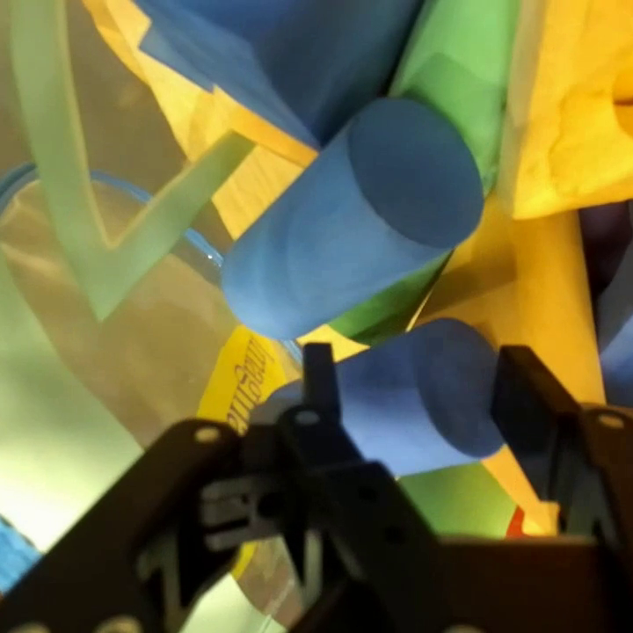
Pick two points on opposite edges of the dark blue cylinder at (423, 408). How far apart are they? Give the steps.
Real span ≈ 3.5 cm
Endpoints: (408, 332), (435, 469)
Span in the image = √((435 − 408)² + (469 − 332)²) = 140 px
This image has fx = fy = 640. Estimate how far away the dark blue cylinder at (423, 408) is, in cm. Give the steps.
Depth = focal length × real span ÷ span in the image = 640 × 3.5 ÷ 140 = 16.0 cm
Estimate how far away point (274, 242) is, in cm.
17.1
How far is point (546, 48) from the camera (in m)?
0.134
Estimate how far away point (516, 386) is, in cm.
15.6
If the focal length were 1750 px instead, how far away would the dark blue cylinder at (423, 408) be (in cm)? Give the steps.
Depth = focal length × real span ÷ span in the image = 1750 × 3.5 ÷ 140 = 43.8 cm
